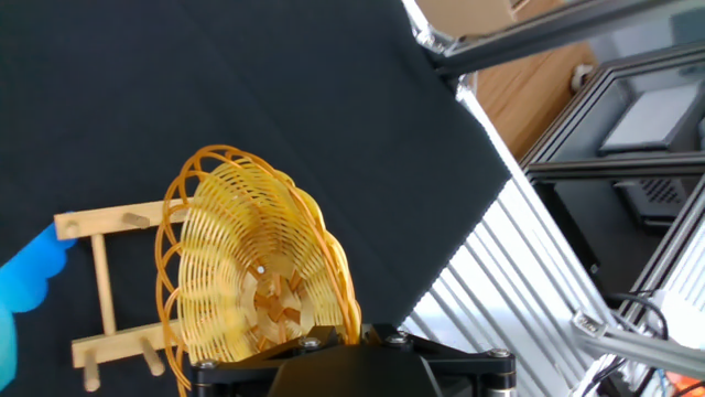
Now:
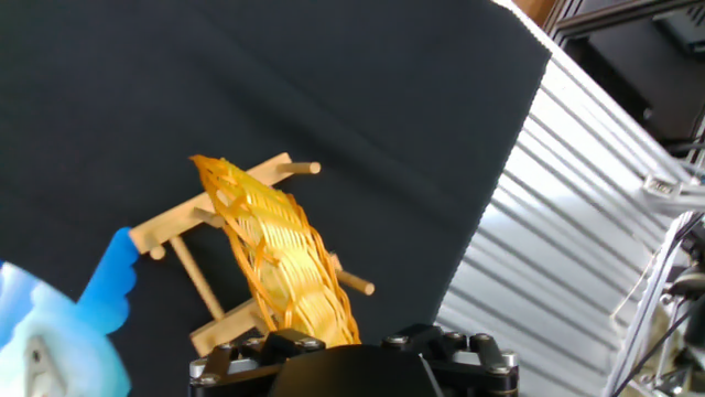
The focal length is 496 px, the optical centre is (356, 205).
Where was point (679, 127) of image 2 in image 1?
[619, 287]
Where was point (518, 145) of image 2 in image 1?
[466, 245]
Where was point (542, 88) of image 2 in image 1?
[498, 201]
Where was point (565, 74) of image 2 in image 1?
[522, 197]
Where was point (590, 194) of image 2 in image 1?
[523, 313]
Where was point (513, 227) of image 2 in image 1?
[446, 323]
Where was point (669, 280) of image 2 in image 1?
out of view
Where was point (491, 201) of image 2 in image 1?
[431, 290]
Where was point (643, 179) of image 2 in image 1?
[574, 312]
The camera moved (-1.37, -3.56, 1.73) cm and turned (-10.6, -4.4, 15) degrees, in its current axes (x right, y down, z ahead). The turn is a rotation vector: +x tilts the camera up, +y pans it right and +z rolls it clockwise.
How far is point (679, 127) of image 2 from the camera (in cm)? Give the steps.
Same point in image 1: (619, 287)
Lens distortion: small
Corrected for the turn = (619, 287) rotated by (10.6, 4.4, -15) degrees = (670, 118)
Shift in x = 670 - 679 = -9 px, too small to triangulate
Estimated depth: about 192.0 cm
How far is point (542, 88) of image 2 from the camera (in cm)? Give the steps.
Same point in image 1: (498, 201)
Lens distortion: small
Corrected for the turn = (498, 201) rotated by (10.6, 4.4, -15) degrees = (526, 64)
Shift in y = 64 - 88 = -24 px
Pixels from centre = 64 - 205 = -141 px
Depth = (focal length * move down - pixels from centre * move ahead) / shift = (496 * (-3.56) - (-141) * 1.73) / (-24) = (-1765.76 - (-243.93)) / (-24) = -1521.83 / (-24) = 63.4 cm
